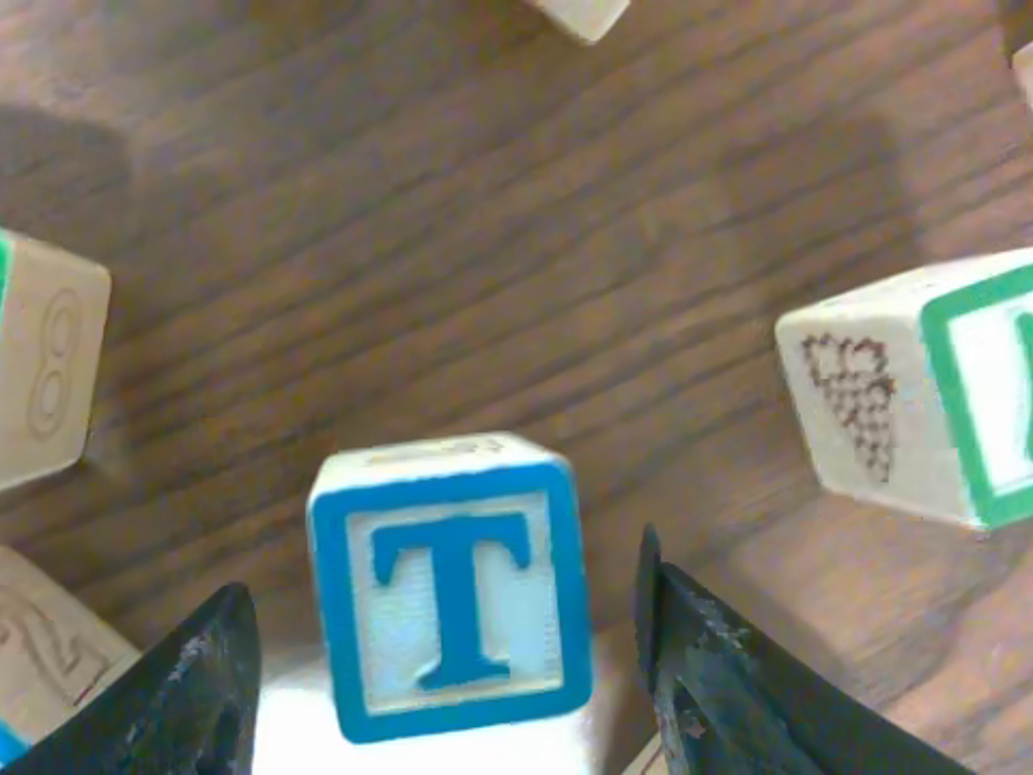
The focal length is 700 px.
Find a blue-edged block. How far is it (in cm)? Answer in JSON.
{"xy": [457, 655], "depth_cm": 7.8}
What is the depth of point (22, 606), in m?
0.092
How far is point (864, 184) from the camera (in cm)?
11.4
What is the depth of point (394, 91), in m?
0.106
